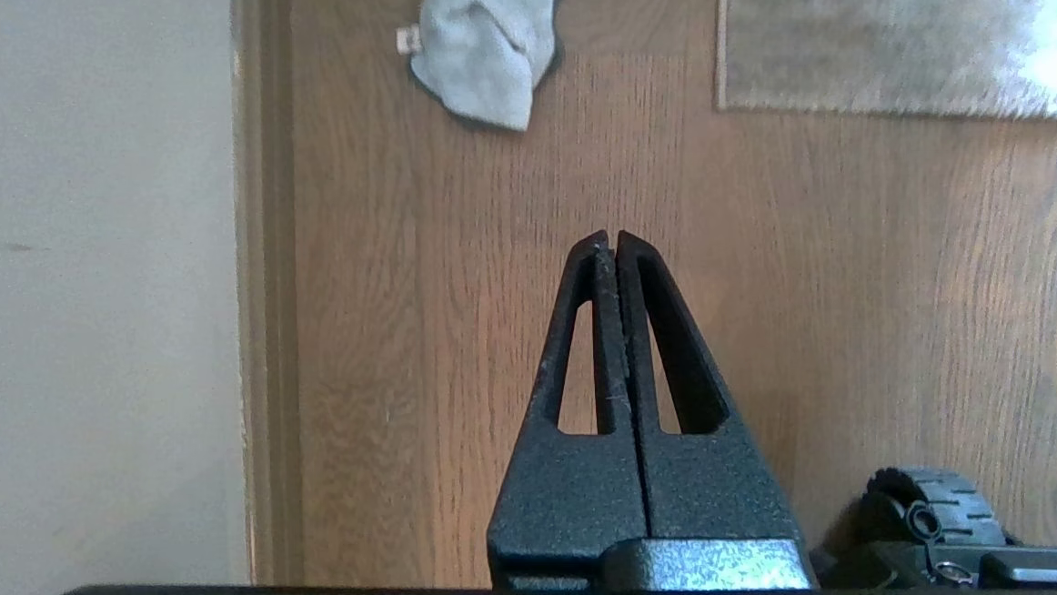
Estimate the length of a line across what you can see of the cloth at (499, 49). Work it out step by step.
Actual span ≈ 11.9 cm
Edges: (419, 14), (548, 70)
Apparent span = sqrt((548 - 419)^2 + (70 - 14)^2) = 141 px
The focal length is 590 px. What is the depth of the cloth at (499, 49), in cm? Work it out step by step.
Depth = focal length * actual span / apparent span = 590 * 11.9 / 141 = 49.8 cm
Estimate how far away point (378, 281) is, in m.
0.576
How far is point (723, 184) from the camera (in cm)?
57.0
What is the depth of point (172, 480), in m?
0.429
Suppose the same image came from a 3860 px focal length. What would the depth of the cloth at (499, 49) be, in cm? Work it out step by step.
Depth = focal length * actual span / apparent span = 3860 * 11.9 / 141 = 325.8 cm
